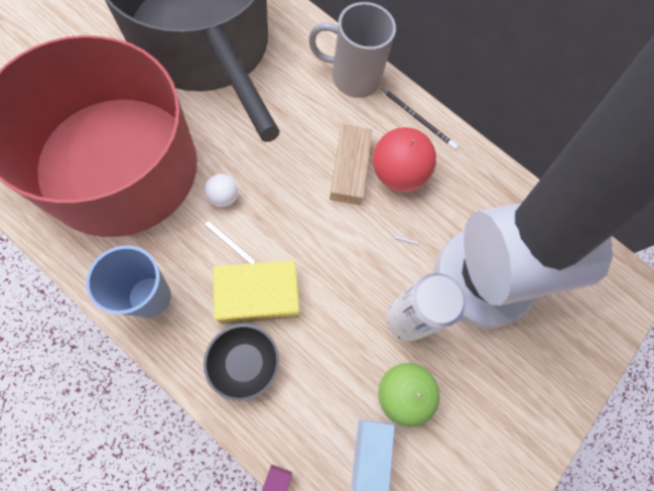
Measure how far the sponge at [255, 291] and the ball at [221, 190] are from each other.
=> ~13.0 centimeters
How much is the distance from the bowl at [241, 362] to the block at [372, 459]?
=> ~17.7 centimeters
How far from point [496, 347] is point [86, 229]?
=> ~50.6 centimeters
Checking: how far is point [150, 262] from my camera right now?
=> ~48.9 centimeters
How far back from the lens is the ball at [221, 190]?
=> ~55.3 centimeters
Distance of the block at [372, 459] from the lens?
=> ~47.2 centimeters
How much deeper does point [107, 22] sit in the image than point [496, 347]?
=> ~10.0 centimeters
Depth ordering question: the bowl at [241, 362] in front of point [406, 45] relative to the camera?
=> Yes
